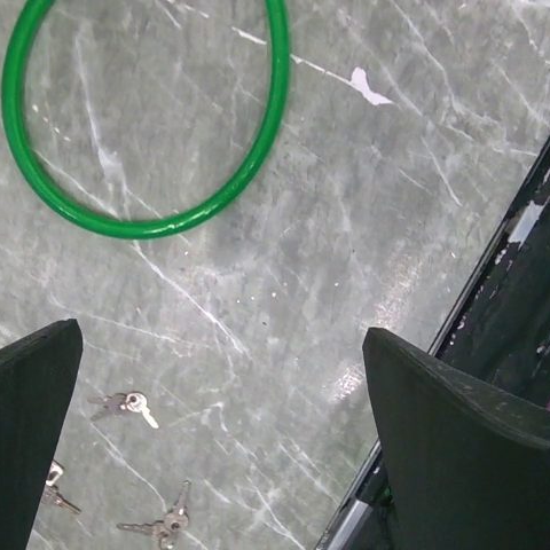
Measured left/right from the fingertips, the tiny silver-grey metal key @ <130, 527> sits 8.4 cm left.
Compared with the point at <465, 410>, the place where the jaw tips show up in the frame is higher.
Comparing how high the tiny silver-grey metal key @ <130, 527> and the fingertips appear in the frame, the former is lower.
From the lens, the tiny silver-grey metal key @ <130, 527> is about 39.7 cm away.
